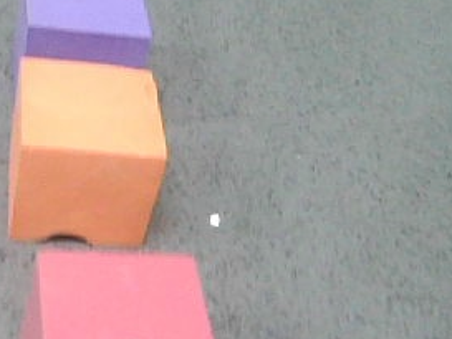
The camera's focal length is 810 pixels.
If pixel rows were numbered from the bottom of the photo upward, which of the purple cube at x=81, y=9 or the orange cube at x=88, y=152 would sit on a lower-numbered row? Return JSON.
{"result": "the orange cube"}
Starting from the middle of the photo, should the arm slide right or left to touch the orange cube at x=88, y=152? Return JSON.
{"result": "left"}
